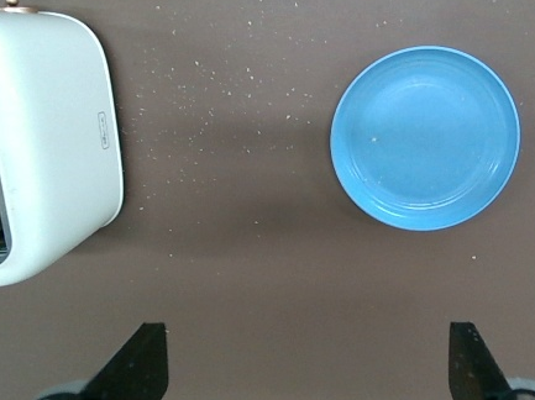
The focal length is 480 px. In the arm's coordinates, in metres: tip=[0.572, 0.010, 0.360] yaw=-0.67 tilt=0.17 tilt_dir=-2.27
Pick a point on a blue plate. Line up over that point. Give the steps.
Blue plate: pixel (425, 131)
Going straight down, the gripper lands at: (331, 126)
Error right in the picture: about 0.101 m
Error up in the picture: about -0.011 m
Picture right, in the arm's axes = (cos(yaw), sin(yaw)) = (cos(-0.67), sin(-0.67)) = (0.784, -0.621)
Picture up, in the arm's axes = (-sin(yaw), cos(yaw)) = (0.621, 0.784)
Move = error right * picture right + error up * picture up = 0.101 * (0.784, -0.621) + (-0.011) * (0.621, 0.784) = (0.072, -0.071) m
Target = tip + move = (0.572, 0.010) + (0.072, -0.071) = (0.644, -0.061) m
Distance to move = sqrt(0.072^2 + (-0.071)^2) = 0.101 m
Lined up to begin with (within 0.02 m)? 0.101 >= 0.02, so no
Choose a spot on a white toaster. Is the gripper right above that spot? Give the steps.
White toaster: pixel (30, 137)
Going straight down, the gripper lands at: (331, 126)
Error right in the picture: about -0.229 m
Error up in the picture: about 0.022 m (measured in the arm's xy plane; from this camera angle, the point appears below the landing spot)
Picture right, in the arm's axes = (cos(yaw), sin(yaw)) = (cos(-0.67), sin(-0.67)) = (0.784, -0.621)
Picture up, in the arm's axes = (-sin(yaw), cos(yaw)) = (0.621, 0.784)
Move = error right * picture right + error up * picture up = -0.229 * (0.784, -0.621) + 0.022 * (0.621, 0.784) = (-0.166, 0.159) m
Target = tip + move = (0.572, 0.010) + (-0.166, 0.159) = (0.406, 0.169) m
Distance to move = sqrt((-0.166)^2 + 0.159^2) = 0.230 m
Lined up (within 0.02 m)? 0.230 >= 0.02, so no
